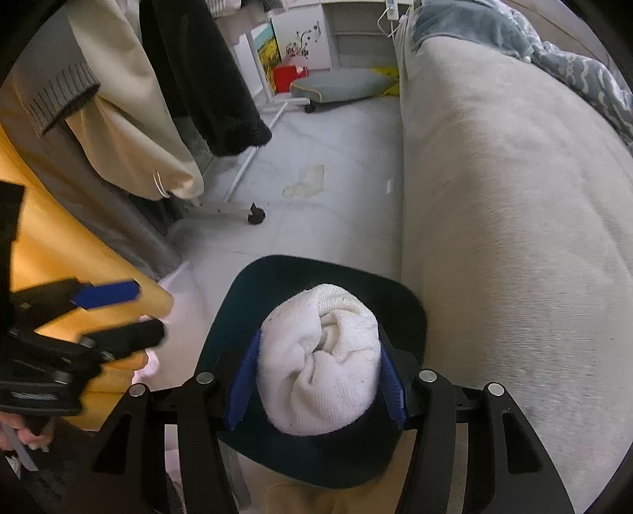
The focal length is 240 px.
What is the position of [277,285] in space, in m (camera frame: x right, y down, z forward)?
(-0.052, 0.025, 0.323)

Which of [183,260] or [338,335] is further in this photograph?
[183,260]

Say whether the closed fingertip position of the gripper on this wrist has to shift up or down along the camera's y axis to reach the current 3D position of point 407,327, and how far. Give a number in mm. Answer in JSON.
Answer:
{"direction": "down", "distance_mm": 24}

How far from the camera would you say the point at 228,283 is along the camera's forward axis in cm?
60.5

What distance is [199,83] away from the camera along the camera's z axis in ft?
0.871

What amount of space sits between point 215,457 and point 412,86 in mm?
757

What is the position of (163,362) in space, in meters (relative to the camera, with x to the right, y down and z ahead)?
(-0.420, 0.266, 0.536)

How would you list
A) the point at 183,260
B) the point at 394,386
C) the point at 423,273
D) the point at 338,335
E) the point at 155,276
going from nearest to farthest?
the point at 394,386, the point at 338,335, the point at 423,273, the point at 155,276, the point at 183,260

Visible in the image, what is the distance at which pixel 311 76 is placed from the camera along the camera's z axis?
0.940 metres

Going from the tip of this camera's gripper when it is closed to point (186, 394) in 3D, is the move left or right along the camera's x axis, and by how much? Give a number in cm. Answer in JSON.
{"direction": "left", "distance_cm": 4.3}

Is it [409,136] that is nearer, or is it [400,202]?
[409,136]

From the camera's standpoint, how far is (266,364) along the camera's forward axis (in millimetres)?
91

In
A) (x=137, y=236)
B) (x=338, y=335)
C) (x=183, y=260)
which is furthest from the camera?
(x=183, y=260)

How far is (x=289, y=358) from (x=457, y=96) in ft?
1.118

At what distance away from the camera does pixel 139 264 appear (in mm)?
534

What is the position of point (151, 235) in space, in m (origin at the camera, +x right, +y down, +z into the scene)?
(-0.420, -0.080, 0.514)

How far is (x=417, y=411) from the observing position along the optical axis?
0.061 m

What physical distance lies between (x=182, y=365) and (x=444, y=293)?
61.9cm

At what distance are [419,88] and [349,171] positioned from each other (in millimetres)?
360

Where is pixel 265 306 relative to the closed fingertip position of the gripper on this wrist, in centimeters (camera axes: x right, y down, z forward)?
(-7.2, 1.9, 20.4)

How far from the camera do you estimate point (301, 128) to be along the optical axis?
0.884 metres

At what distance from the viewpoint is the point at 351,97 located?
0.910 meters

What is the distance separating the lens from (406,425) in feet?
0.197

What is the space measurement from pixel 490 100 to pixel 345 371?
302 millimetres

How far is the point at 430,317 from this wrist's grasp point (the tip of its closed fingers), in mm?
121

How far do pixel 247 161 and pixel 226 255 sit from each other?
0.342m

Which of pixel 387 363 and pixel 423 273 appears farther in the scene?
pixel 423 273
